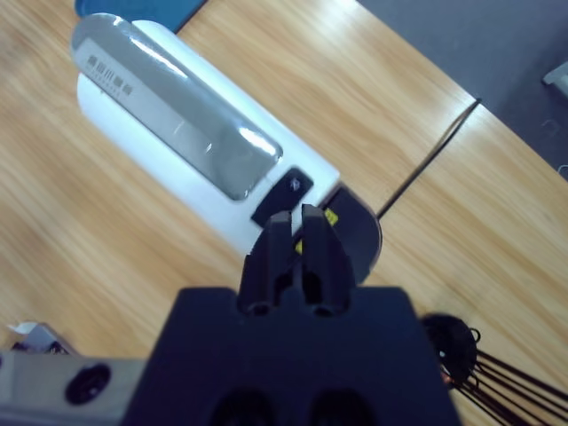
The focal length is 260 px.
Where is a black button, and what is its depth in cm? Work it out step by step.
Location: (285, 195)
Edge pixels: (261, 225), (303, 173)
Apparent span = √((303 - 261)² + (225 - 173)²) = 67 px
True span ≈ 4.6 cm
Distance from the camera = focal length · true span / apparent span = 260 · 4.6 / 67 = 17.9 cm
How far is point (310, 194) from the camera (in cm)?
17.9
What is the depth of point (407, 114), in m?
0.421
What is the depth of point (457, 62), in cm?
126.7
